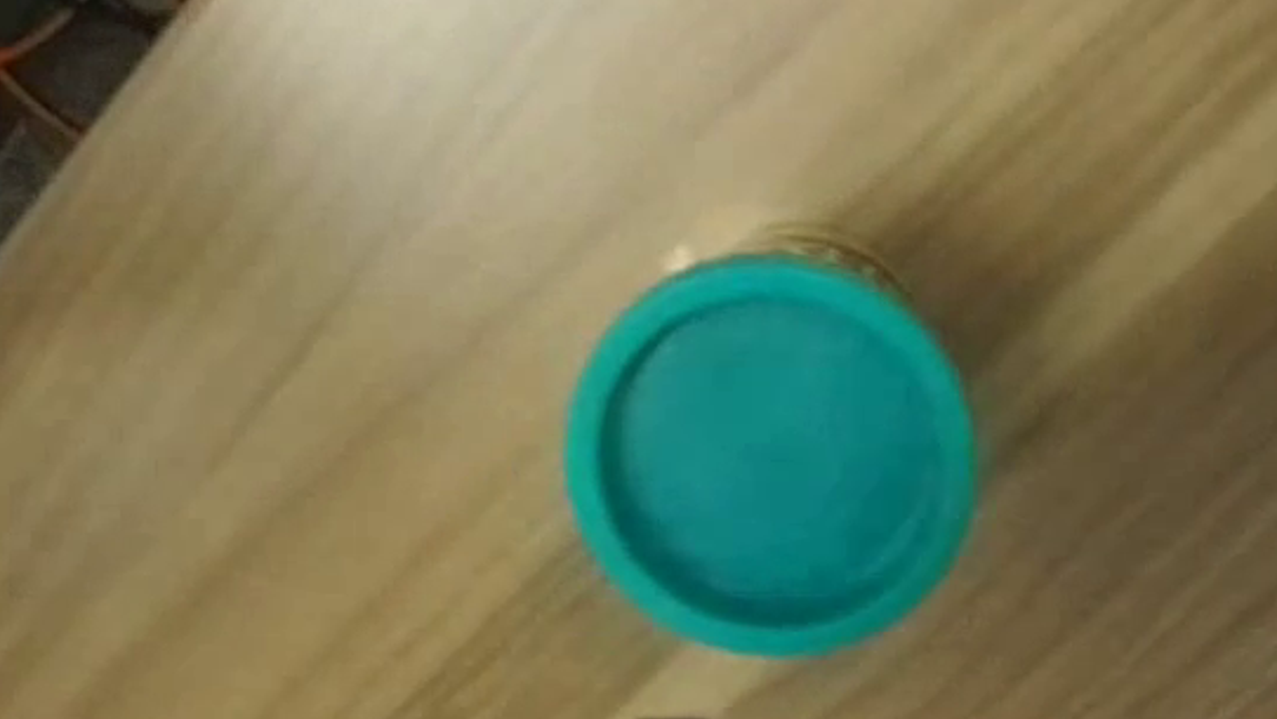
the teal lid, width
4.9 cm
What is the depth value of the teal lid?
21.4 cm
